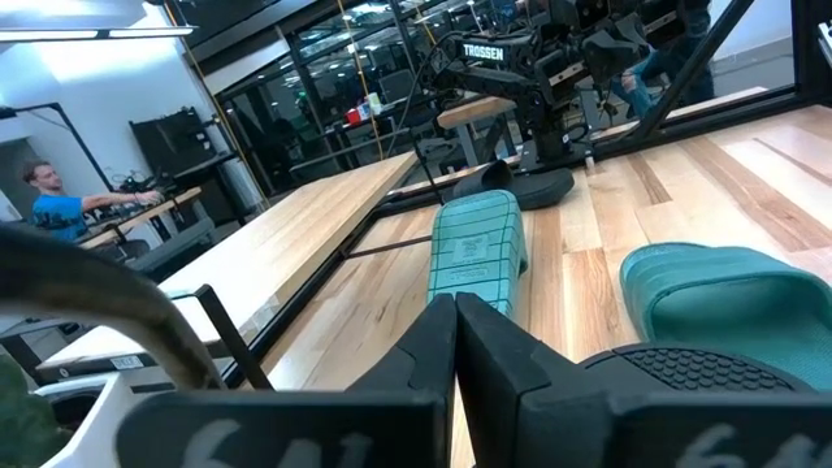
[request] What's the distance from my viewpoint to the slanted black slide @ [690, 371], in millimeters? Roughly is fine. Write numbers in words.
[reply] one hundred ninety-nine millimetres
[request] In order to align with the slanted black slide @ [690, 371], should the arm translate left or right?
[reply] right
